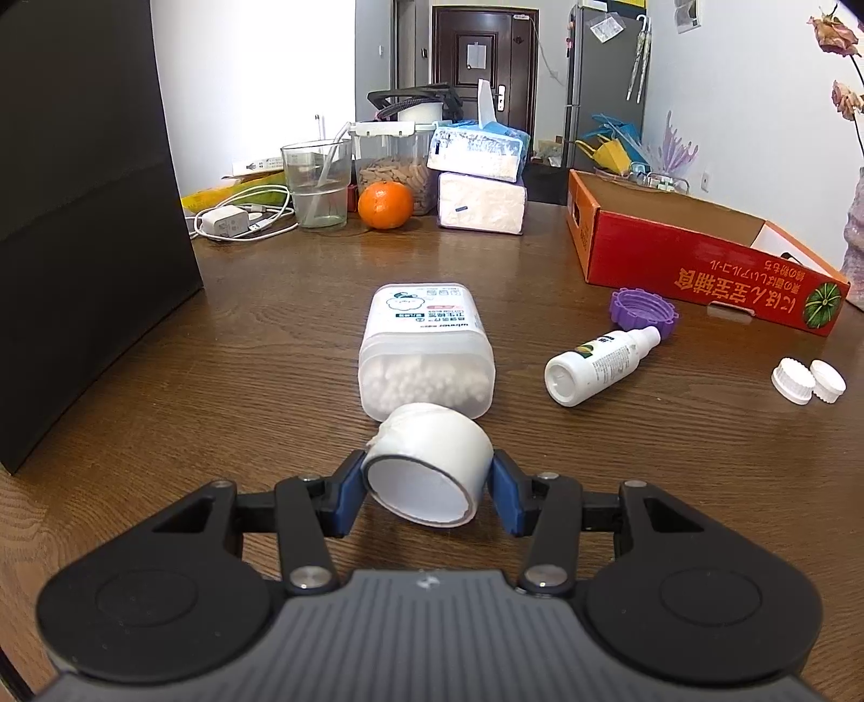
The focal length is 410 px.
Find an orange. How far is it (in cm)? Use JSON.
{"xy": [385, 206], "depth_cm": 41.7}
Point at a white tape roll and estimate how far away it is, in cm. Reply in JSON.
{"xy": [427, 461], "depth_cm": 11.8}
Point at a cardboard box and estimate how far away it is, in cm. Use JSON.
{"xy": [679, 247], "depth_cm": 28.9}
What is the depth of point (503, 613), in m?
0.051
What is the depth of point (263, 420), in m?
0.199
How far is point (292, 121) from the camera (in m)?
2.291
